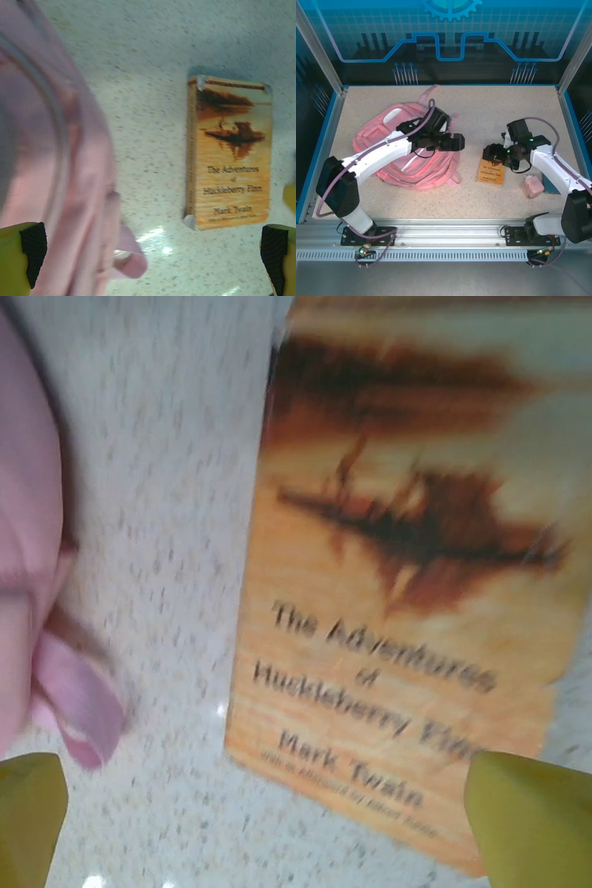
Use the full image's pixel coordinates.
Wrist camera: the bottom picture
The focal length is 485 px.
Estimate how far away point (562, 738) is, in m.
0.158
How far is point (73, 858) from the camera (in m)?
0.296
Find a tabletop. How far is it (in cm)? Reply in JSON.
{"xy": [169, 481], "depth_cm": 20.4}
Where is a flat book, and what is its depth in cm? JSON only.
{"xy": [416, 605], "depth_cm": 14.6}
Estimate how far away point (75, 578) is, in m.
0.241
